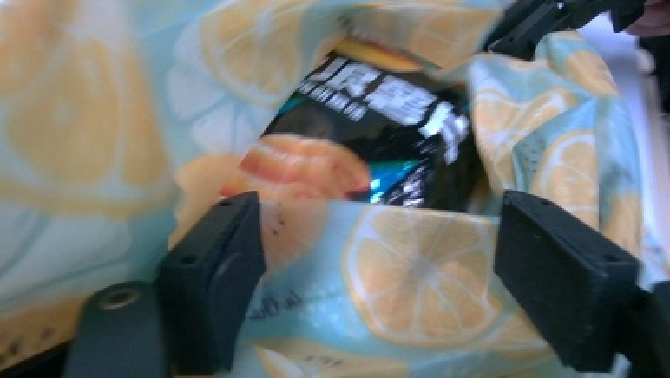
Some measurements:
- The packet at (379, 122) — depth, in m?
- around 0.134 m
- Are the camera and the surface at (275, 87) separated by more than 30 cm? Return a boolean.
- false
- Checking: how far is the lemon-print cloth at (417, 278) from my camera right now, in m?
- around 0.088 m
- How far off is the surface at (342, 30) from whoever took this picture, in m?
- around 0.153 m
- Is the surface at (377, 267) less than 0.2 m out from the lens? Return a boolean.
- true
